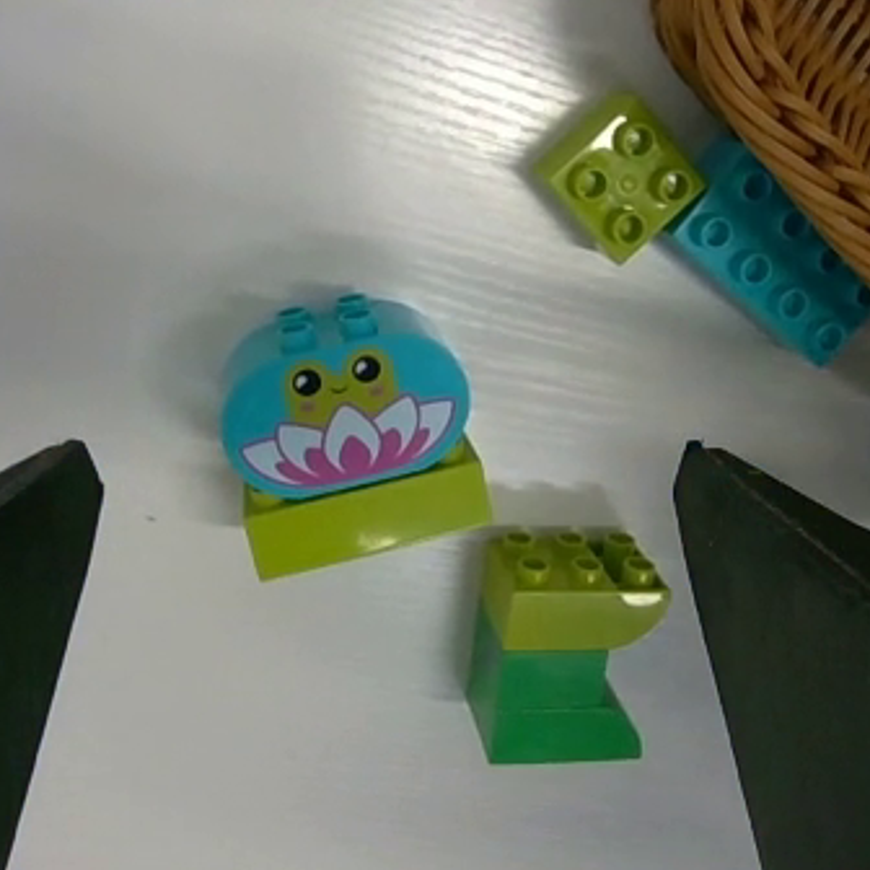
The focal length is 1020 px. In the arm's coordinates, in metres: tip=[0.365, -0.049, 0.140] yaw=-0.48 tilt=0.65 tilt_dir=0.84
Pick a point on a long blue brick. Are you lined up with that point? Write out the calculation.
Long blue brick: pixel (770, 249)
Going straight down, the gripper lands at: (309, 295)
Error right in the picture ~ 0.124 m
Error up in the picture ~ 0.011 m
Picture right, in the arm's axes = (cos(yaw), sin(yaw)) = (cos(-0.48), sin(-0.48)) = (0.887, -0.462)
Picture up, in the arm's axes = (-sin(yaw), cos(yaw)) = (0.462, 0.887)
Move = error right * picture right + error up * picture up = 0.124 * (0.887, -0.462) + 0.011 * (0.462, 0.887) = (0.115, -0.048) m
New position = tip + move = (0.365, -0.049) + (0.115, -0.048) = (0.480, -0.097) m
Distance to move = sqrt(0.115**2 + (-0.048)**2) = 0.125 m
Lined up (within 0.02 m)? 0.125 >= 0.02, so no
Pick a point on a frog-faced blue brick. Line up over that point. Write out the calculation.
Frog-faced blue brick: pixel (348, 402)
Going straight down, the gripper lands at: (309, 295)
Error right in the picture ~ 0.006 m
Error up in the picture ~ -0.022 m
Picture right, in the arm's axes = (cos(yaw), sin(yaw)) = (cos(-0.48), sin(-0.48)) = (0.887, -0.462)
Picture up, in the arm's axes = (-sin(yaw), cos(yaw)) = (0.462, 0.887)
Move = error right * picture right + error up * picture up = 0.006 * (0.887, -0.462) + (-0.022) * (0.462, 0.887) = (-0.005, -0.022) m
New position = tip + move = (0.365, -0.049) + (-0.005, -0.022) = (0.360, -0.071) m
Distance to move = sqrt((-0.005)**2 + (-0.022)**2) = 0.023 m
Lined up before the move (within 0.02 m)? 0.023 >= 0.02, so no
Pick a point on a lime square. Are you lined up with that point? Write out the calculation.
Lime square: pixel (625, 177)
Going straight down, the gripper lands at: (309, 295)
Error right in the picture ~ 0.081 m
Error up in the picture ~ 0.031 m
Picture right, in the arm's axes = (cos(yaw), sin(yaw)) = (cos(-0.48), sin(-0.48)) = (0.887, -0.462)
Picture up, in the arm's axes = (-sin(yaw), cos(yaw)) = (0.462, 0.887)
Move = error right * picture right + error up * picture up = 0.081 * (0.887, -0.462) + 0.031 * (0.462, 0.887) = (0.086, -0.010) m
New position = tip + move = (0.365, -0.049) + (0.086, -0.010) = (0.451, -0.059) m
Distance to move = sqrt(0.086**2 + (-0.010)**2) = 0.087 m
Lined up (within 0.02 m)? 0.087 >= 0.02, so no
